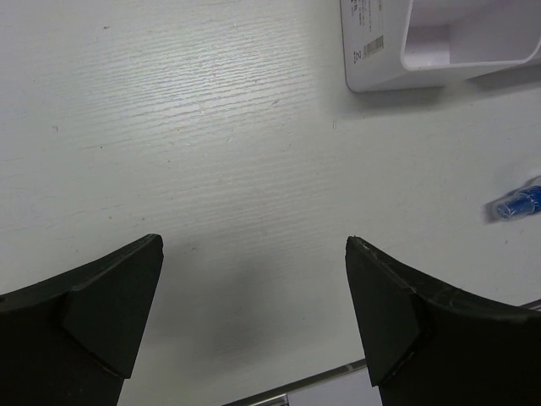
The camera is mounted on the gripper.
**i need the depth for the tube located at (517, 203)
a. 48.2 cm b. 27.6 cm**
b.

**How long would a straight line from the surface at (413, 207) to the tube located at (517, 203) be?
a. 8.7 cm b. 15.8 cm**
a.

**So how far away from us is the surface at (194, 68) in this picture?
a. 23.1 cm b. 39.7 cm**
a.

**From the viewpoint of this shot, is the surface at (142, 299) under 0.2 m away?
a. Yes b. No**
a.

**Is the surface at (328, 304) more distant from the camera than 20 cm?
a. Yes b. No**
a.

